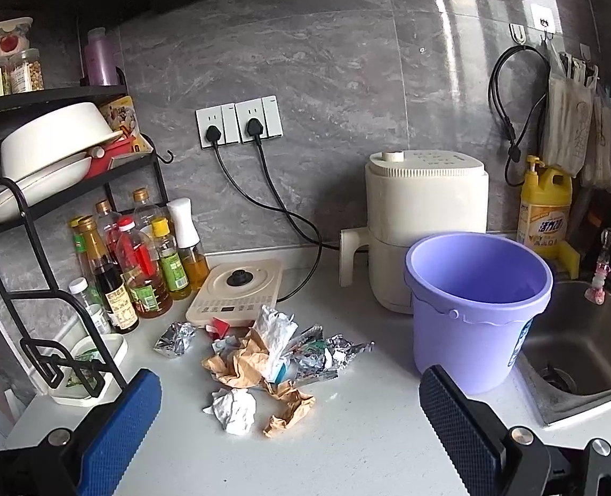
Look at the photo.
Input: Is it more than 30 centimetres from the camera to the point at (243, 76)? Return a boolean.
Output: true
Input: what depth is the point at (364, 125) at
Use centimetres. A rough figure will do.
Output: 64
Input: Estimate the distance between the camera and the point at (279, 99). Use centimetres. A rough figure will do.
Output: 62
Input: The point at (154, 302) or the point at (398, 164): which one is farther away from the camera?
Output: point at (154, 302)
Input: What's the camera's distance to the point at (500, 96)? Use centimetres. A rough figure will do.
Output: 57
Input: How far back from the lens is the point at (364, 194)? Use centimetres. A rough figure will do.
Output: 70
